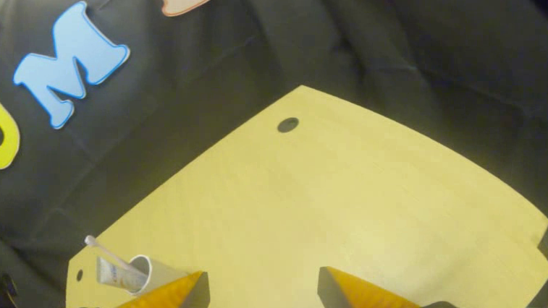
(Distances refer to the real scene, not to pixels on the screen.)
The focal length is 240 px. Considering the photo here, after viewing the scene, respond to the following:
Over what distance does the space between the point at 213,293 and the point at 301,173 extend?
30.1 cm

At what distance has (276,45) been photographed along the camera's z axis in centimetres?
71.2

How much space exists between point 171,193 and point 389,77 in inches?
32.40

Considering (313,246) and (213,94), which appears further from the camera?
(213,94)

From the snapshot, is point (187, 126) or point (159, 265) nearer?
point (159, 265)

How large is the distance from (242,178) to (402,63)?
0.632m

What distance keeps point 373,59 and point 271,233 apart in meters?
0.702

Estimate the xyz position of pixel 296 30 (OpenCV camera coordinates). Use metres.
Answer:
(0.083, -0.480, 0.685)

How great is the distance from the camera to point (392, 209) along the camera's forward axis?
0.302 metres

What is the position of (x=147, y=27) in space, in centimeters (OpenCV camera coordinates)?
(-35.0, -42.9, 50.3)

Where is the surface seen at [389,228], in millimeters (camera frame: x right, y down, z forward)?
(164, 113, 283)

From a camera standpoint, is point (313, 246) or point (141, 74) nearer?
point (313, 246)

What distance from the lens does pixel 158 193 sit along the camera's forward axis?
67.7 cm

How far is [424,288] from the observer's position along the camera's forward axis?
0.192m

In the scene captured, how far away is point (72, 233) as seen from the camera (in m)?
0.668

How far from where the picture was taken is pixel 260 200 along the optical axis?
44.0 cm

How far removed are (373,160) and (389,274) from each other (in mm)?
225

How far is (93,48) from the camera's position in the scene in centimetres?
45.1

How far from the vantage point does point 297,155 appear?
502 mm

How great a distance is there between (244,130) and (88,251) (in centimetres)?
81.9

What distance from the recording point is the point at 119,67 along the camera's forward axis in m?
0.527

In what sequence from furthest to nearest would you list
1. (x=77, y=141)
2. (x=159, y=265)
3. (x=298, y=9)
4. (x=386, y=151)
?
(x=298, y=9) > (x=77, y=141) > (x=386, y=151) > (x=159, y=265)

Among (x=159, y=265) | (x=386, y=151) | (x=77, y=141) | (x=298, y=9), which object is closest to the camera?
(x=159, y=265)
